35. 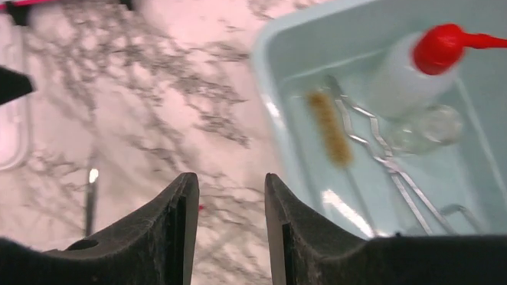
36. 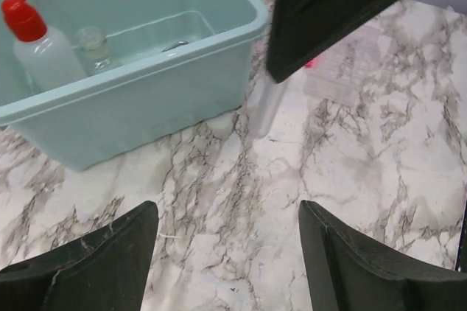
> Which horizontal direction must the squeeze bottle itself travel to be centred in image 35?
left
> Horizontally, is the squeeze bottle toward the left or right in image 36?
left
